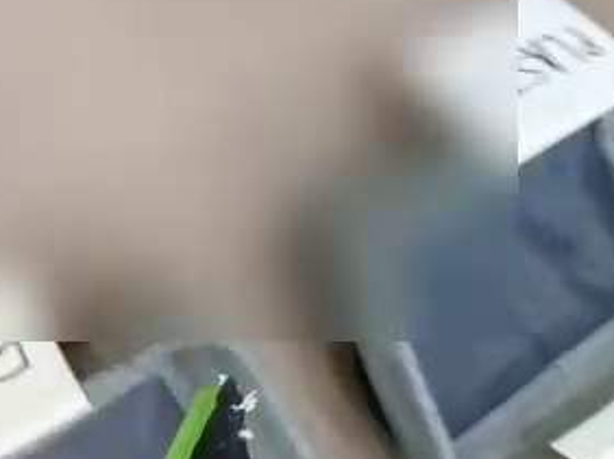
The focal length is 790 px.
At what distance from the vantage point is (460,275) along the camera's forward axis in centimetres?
49.6

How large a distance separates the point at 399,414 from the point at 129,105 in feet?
0.73

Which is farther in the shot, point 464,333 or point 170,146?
point 464,333

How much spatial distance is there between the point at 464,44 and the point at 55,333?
0.28 metres

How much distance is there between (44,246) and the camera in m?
0.40

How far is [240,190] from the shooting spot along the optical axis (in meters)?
0.44

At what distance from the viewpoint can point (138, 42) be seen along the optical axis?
40.7 centimetres

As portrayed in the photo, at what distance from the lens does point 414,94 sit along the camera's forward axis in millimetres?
478

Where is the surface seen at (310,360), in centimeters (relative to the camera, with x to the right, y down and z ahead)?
(0.1, 7.7, 46.6)

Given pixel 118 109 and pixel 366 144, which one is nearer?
pixel 118 109

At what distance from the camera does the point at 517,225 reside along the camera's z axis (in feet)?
1.68

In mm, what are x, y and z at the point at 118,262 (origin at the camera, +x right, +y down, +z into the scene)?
(-101, 17, 414)

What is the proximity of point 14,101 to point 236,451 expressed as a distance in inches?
11.93

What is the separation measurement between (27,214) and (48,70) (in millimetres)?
74

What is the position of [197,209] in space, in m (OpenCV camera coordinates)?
(-0.060, -0.011, 0.429)

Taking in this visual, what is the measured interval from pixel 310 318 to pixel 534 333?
168mm

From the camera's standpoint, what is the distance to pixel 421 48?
0.44 meters

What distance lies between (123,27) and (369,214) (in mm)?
163

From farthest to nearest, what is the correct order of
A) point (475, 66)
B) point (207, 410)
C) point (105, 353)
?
point (475, 66)
point (105, 353)
point (207, 410)

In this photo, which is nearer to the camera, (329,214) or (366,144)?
(329,214)

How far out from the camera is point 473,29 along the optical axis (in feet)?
1.46

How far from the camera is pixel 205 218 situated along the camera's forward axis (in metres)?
0.43

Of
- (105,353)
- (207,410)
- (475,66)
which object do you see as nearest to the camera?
(207,410)
